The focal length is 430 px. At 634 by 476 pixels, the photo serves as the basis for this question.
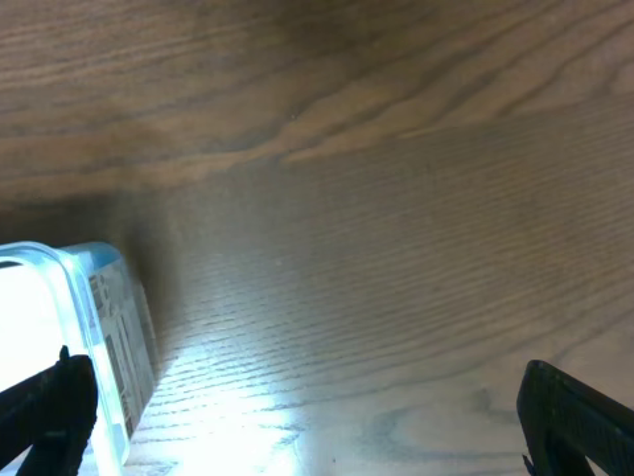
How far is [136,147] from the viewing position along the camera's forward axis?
0.868ft

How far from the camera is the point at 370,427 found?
0.297 metres

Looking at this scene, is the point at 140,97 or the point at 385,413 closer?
the point at 140,97

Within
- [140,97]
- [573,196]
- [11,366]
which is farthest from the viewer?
[573,196]

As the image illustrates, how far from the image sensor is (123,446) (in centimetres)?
20.6

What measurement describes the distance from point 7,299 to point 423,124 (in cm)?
25.6

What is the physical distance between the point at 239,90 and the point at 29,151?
0.136 m

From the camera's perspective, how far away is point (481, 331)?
296 mm

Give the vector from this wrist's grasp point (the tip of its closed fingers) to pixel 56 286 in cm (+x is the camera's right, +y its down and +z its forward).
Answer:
(-11.6, -1.2, 9.7)

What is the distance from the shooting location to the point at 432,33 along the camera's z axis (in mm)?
272

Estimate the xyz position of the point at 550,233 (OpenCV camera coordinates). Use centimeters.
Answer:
(15.8, -0.3, 29.2)

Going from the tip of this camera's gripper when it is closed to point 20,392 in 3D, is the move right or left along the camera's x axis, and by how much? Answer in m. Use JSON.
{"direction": "left", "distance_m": 0.049}

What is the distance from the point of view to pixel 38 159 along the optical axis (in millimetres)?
261

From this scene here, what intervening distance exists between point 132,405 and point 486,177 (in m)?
0.253

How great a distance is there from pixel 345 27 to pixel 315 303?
0.580ft

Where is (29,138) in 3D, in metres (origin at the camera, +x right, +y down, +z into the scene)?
(-0.178, -0.062, 0.259)

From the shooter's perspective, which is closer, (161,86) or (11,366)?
(11,366)

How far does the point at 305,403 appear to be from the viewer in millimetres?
291

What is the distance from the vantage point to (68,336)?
0.194 metres

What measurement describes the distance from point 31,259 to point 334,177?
6.79 inches

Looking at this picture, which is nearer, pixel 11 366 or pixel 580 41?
pixel 11 366

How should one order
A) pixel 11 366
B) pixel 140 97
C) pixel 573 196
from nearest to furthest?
pixel 11 366, pixel 140 97, pixel 573 196

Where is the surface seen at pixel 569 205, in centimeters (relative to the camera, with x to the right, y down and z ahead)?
(17.0, -2.2, 29.1)

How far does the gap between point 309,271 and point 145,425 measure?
0.151 meters

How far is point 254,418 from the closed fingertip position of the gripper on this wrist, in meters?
0.218

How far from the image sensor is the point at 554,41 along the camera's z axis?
0.278 metres

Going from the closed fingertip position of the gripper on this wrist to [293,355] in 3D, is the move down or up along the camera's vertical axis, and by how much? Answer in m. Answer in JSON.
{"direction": "down", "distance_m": 0.044}
